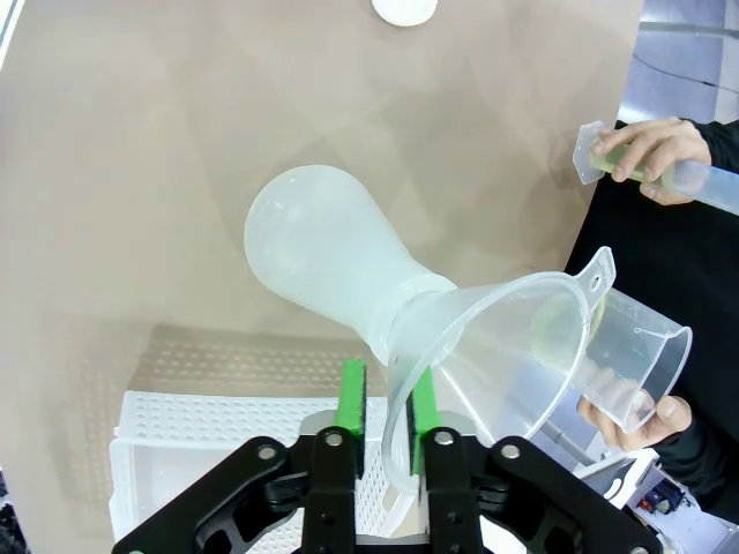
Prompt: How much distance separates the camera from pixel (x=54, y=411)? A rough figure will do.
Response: Depth: 27 centimeters.

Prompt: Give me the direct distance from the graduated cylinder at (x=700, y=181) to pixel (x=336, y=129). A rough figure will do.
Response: Around 31 centimeters, point to point.

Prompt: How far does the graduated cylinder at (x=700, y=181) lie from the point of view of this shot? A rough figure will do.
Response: 28 centimeters, roughly.

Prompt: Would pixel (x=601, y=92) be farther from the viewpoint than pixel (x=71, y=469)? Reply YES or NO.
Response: YES

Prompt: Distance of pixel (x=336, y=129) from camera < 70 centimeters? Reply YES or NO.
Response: YES

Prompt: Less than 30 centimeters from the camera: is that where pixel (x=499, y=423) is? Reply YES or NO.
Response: YES

